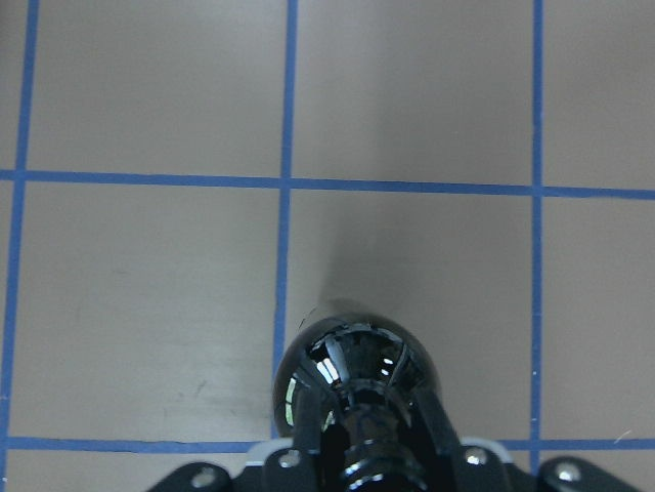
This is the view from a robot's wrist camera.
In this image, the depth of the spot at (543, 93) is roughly 46.3 centimetres.
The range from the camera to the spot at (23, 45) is 43.5 centimetres.
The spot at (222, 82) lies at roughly 44.5 centimetres from the camera.
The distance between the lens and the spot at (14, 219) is 42.8 centimetres.
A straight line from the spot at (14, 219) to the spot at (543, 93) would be 51.2 centimetres long.
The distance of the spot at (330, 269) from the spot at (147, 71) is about 25.1 centimetres.
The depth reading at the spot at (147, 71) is 44.1 centimetres.
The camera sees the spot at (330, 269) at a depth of 44.2 centimetres.
